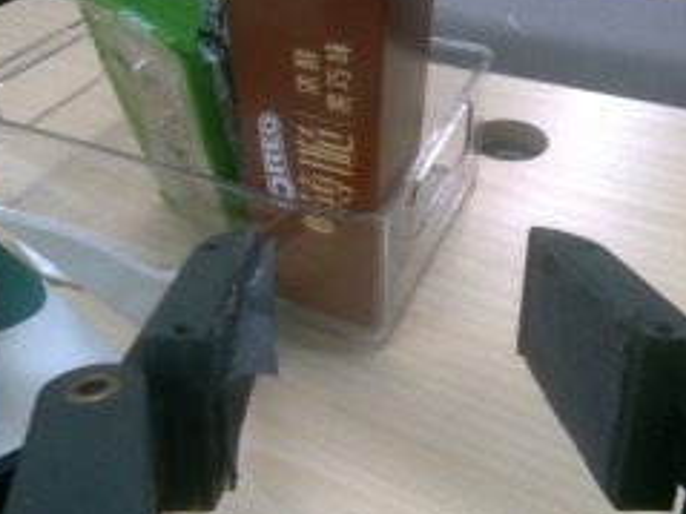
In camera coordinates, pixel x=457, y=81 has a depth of 12.8 inches.
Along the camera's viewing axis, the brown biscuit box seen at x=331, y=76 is 7.6 inches out.
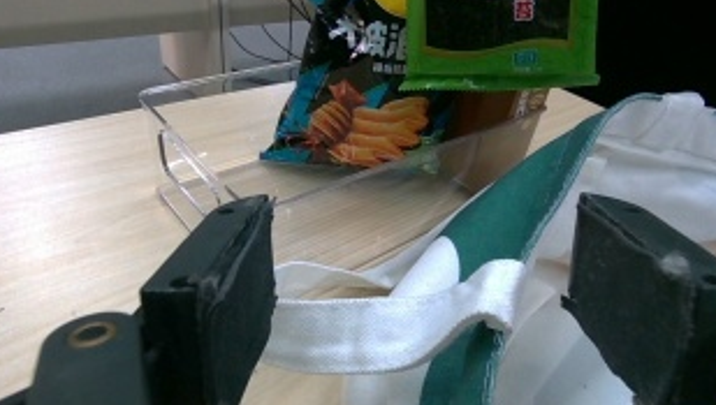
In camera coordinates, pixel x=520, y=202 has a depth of 7.6 inches.
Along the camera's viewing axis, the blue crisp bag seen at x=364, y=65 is 13.2 inches out.
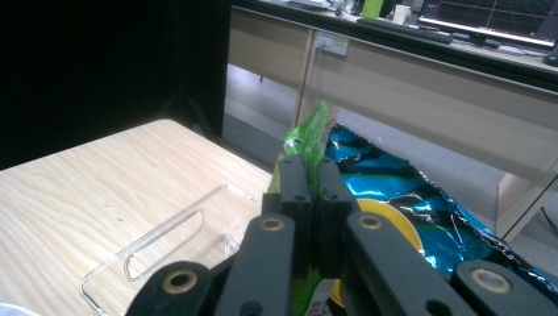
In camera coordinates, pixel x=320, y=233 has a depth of 3.1 inches.
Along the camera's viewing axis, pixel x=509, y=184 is 60.6 inches out.
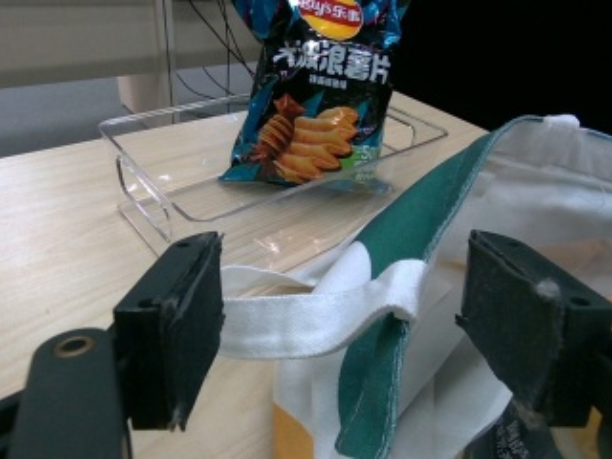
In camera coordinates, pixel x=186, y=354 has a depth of 3.0 inches.
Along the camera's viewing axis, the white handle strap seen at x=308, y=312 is 6.0 inches out.
